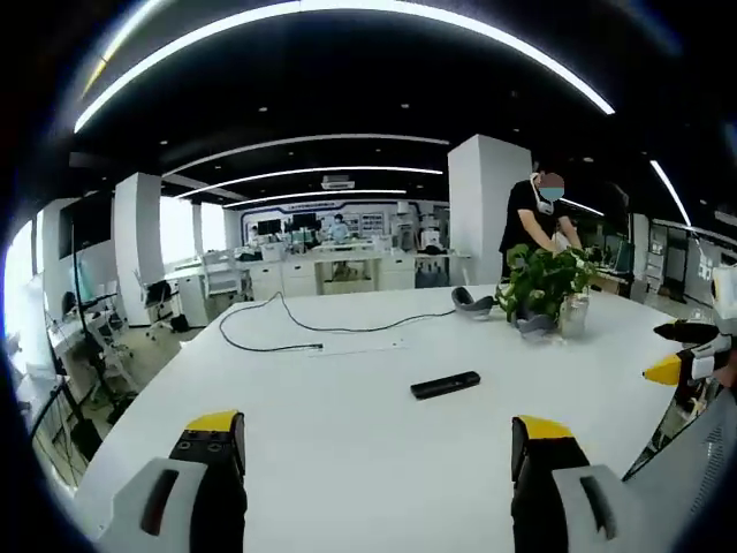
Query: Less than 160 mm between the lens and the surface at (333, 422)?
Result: nope
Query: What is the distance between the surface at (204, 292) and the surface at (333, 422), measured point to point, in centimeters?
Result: 284.1 cm
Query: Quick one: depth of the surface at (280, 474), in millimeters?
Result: 251 mm
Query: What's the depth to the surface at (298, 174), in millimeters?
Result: 4416 mm
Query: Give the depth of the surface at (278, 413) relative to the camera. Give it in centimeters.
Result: 38.1 cm
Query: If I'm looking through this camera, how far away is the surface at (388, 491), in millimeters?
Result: 236 mm
